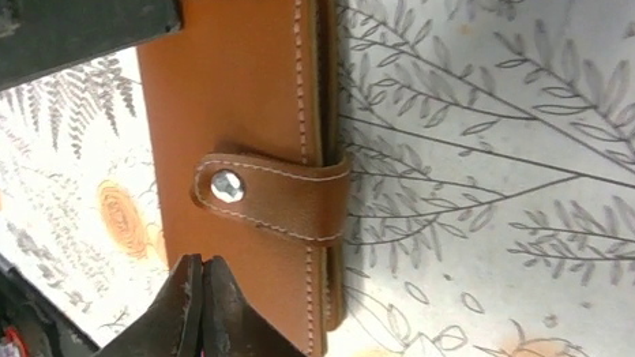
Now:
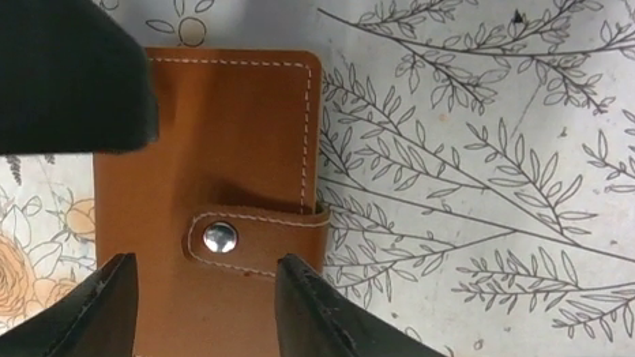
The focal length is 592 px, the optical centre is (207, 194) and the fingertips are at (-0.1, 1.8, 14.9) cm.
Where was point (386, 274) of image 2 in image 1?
[431, 228]
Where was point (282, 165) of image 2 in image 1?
[280, 109]
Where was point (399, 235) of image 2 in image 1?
[438, 181]
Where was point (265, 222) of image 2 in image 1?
[267, 173]
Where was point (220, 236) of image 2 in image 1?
[227, 185]
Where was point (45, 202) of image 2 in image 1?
[138, 154]
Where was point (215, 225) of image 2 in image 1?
[221, 173]
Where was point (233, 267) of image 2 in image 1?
[246, 218]
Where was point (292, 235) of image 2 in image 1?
[294, 188]
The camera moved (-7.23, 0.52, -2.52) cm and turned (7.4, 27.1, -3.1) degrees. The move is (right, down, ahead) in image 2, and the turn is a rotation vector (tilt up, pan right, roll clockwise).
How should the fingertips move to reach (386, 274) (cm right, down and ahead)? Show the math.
Match in image 1: (431, 228)
Lens distortion: small
With the camera's turn undone = (431, 228) rotated by (-7.4, -27.1, 3.1) degrees = (138, 307)
Shift in x = 138 - 386 = -248 px
Pixels from centre = 138 - 207 = -69 px
Depth = (focal length × move right - pixels from centre × move ahead) / shift = (592 × (-7.23) - (-69) × (-2.52)) / (-248) = (-4280.16 - 173.88) / (-248) = -4454.04 / (-248) = 18.0 cm
Right of the camera = (x - centre x) × depth / focal length = (386 - 207) × 18.0 / 592 = 5.4 cm
Down from the camera = (y - centre y) × depth / focal length = (274 - 194) × 18.0 / 592 = 2.4 cm
From the fingertips = (right, down, depth) - fingertips = (5.4, 2.4, 18.0) - (-0.1, 1.8, 14.9) = (5.5, 0.6, 3.1) cm
Between the fingers? no
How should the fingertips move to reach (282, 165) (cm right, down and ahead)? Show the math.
Match in image 1: (280, 109)
Lens distortion: small
With the camera's turn undone = (280, 109) rotated by (-7.4, -27.1, 3.1) degrees = (-6, 181)
Shift in x = -6 - 282 = -288 px
Pixels from centre = -6 - 207 = -213 px
Depth = (focal length × move right - pixels from centre × move ahead) / shift = (592 × (-7.23) - (-213) × (-2.52)) / (-288) = (-4280.16 - 536.76) / (-288) = -4816.92 / (-288) = 16.7 cm
Right of the camera = (x - centre x) × depth / focal length = (282 - 207) × 16.7 / 592 = 2.1 cm
Down from the camera = (y - centre y) × depth / focal length = (165 - 194) × 16.7 / 592 = -0.8 cm
From the fingertips = (right, down, depth) - fingertips = (2.1, -0.8, 16.7) - (-0.1, 1.8, 14.9) = (2.2, -2.6, 1.8) cm
Between the fingers? no
